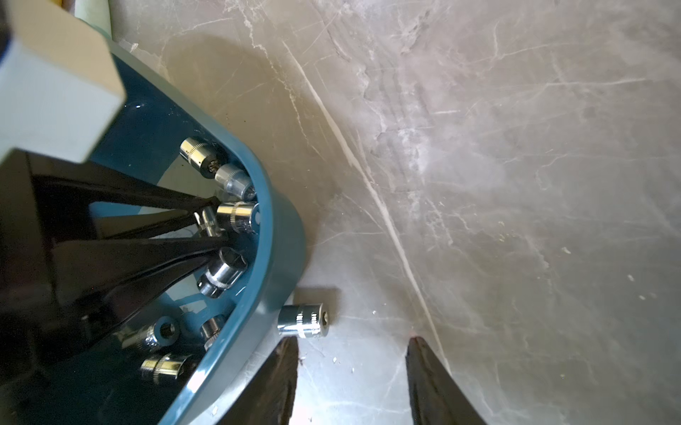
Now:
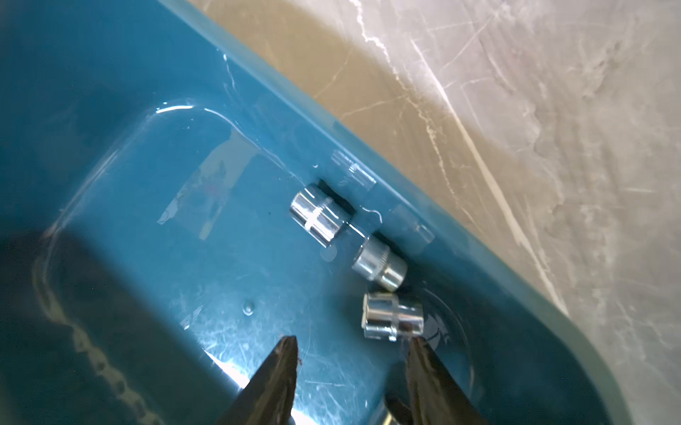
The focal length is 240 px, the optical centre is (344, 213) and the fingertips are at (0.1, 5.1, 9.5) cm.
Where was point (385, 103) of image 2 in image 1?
[263, 84]
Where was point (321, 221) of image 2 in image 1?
[196, 156]
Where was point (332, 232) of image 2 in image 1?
[202, 159]
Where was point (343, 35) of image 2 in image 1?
[240, 47]
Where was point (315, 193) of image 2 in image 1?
[196, 141]
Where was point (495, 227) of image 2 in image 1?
[334, 155]
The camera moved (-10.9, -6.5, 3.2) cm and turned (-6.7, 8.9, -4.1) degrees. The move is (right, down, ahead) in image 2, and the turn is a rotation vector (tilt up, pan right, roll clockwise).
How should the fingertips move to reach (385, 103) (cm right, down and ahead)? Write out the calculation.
Same point in image 1: (263, 84)
Lens distortion: small
Without the rotation = (263, 84) rotated by (6.7, -8.9, 4.1) degrees = (222, 26)
Shift in x = 222 - 385 = -163 px
Pixels from centre = 222 - 344 = -122 px
Depth = (focal length × move right - pixels from centre × move ahead) / shift = (240 × (-10.9) - (-122) × 3.2) / (-163) = (-2616 - (-390.4)) / (-163) = -2225.6 / (-163) = 13.7 cm
Right of the camera ≈ 2.3 cm
Down from the camera ≈ -5.9 cm
Offset = (right, down, depth) - fingertips = (2.3, -5.9, 13.7) - (0.1, 5.1, 9.5) = (2.2, -11.0, 4.2) cm
Between the fingers? no
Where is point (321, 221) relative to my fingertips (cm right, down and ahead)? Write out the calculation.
Same point in image 1: (196, 156)
Lens distortion: small
Without the rotation = (196, 156) rotated by (6.7, -8.9, 4.1) degrees = (137, 102)
Shift in x = 137 - 321 = -184 px
Pixels from centre = 137 - 344 = -207 px
Depth = (focal length × move right - pixels from centre × move ahead) / shift = (240 × (-10.9) - (-207) × 3.2) / (-184) = (-2616 - (-662.4)) / (-184) = -1953.6 / (-184) = 10.6 cm
Right of the camera = (x - centre x) × depth / focal length = (321 - 344) × 10.6 / 240 = -1.0 cm
Down from the camera = (y - centre y) × depth / focal length = (221 - 213) × 10.6 / 240 = 0.4 cm
Offset = (right, down, depth) - fingertips = (-1.0, 0.4, 10.6) - (0.1, 5.1, 9.5) = (-1.1, -4.7, 1.1) cm
Between the fingers? no
